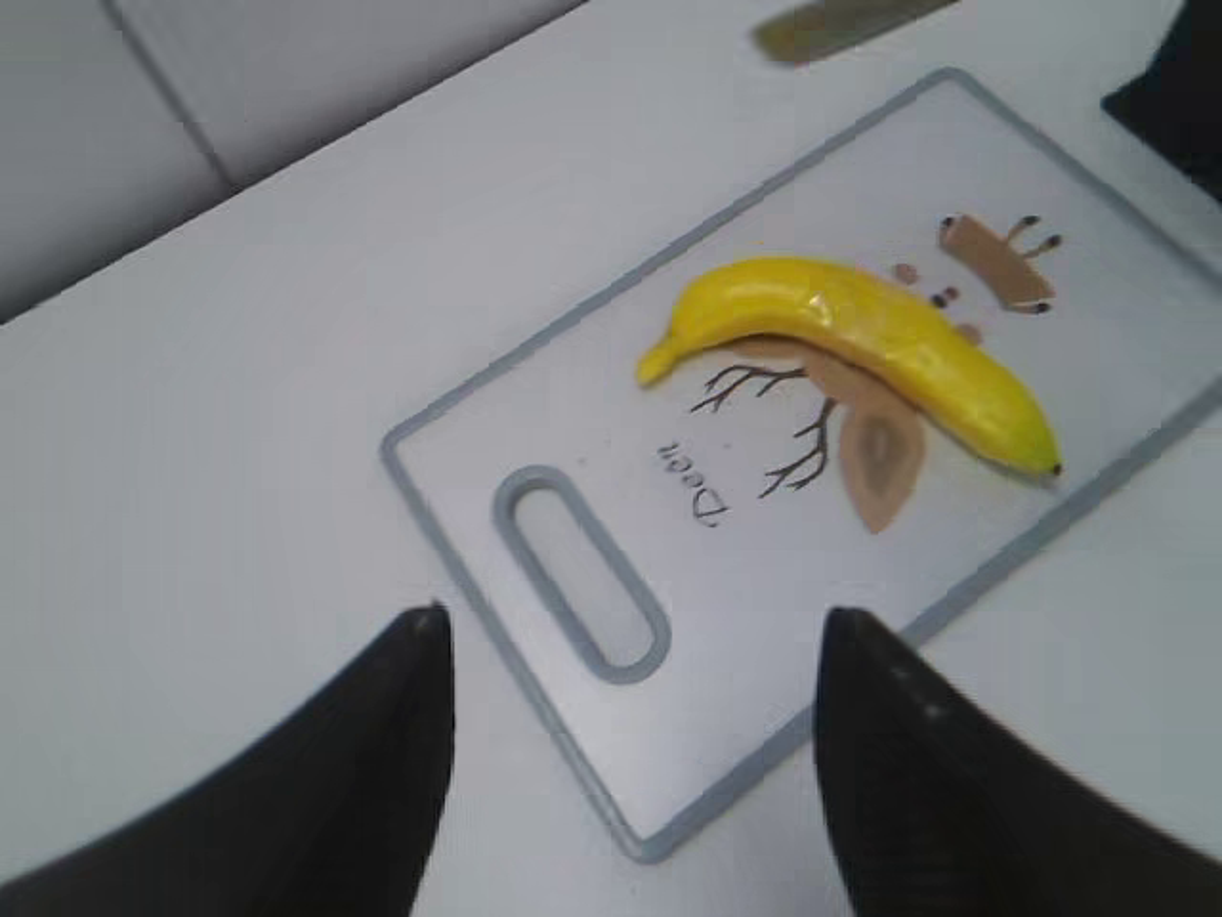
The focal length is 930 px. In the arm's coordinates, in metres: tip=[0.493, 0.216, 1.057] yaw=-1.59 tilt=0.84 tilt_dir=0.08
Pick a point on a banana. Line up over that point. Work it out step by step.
Banana: at (833, 306)
Spot straight below the gripper: (702, 846)
Error right in the picture ≈ 0.069 m
Error up in the picture ≈ 0.218 m
Picture right, in the arm's axes = (cos(yaw), sin(yaw)) = (cos(-1.59), sin(-1.59)) = (-0.019, -1.000)
Picture up, in the arm's axes = (-sin(yaw), cos(yaw)) = (1.000, -0.019)
Move = error right * picture right + error up * picture up = 0.069 * (-0.019, -1.000) + 0.218 * (1.000, -0.019) = (0.217, -0.073) m
Goal = tip + move = (0.493, 0.216) + (0.217, -0.073) = (0.710, 0.143) m
Distance to move = sqrt(0.217^2 + (-0.073)^2) = 0.229 m
Lined up already (within 0.02 m)? 0.229 >= 0.02, so no
